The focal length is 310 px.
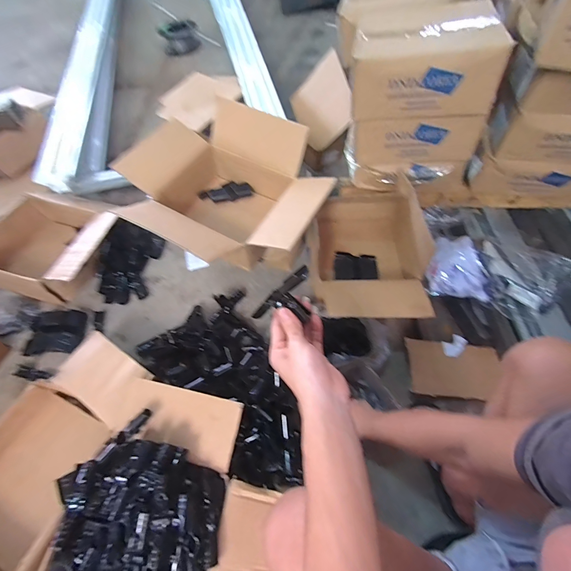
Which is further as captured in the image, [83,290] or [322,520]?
[83,290]

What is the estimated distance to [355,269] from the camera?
0.927 m

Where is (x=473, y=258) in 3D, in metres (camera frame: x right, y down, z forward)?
(0.516, -0.074, 0.842)

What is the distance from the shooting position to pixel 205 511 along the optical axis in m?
0.561

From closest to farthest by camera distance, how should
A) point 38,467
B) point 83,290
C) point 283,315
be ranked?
point 283,315, point 38,467, point 83,290

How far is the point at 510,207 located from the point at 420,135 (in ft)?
1.610

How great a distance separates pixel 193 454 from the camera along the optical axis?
0.631 meters

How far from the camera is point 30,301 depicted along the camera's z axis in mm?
984

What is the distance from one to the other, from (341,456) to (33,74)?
8.675 ft

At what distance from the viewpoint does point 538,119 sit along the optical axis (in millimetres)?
722

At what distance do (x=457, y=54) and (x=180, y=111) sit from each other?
1.038 meters

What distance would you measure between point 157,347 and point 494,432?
2.556 ft

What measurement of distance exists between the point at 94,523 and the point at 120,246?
749 millimetres

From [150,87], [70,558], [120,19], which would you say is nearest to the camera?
[70,558]

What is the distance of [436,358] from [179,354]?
0.697 m

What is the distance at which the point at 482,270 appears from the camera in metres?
0.838

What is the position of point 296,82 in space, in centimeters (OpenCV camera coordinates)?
(6.1, -111.3, 168.3)

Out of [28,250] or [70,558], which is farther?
[28,250]

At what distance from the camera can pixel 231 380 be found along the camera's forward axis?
30.37 inches

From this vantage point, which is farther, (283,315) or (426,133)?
(426,133)

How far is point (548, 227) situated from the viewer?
3.294 ft

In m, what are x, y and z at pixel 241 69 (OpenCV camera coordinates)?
(-0.194, -0.956, 1.357)

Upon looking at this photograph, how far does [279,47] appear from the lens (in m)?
1.647
